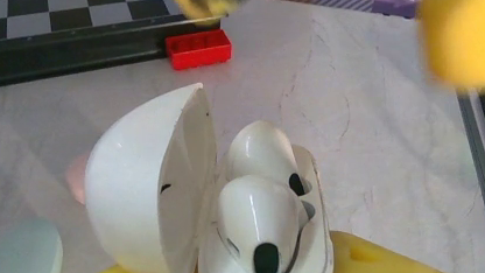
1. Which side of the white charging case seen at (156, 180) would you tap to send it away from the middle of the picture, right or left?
right
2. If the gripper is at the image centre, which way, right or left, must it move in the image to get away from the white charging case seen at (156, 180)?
right
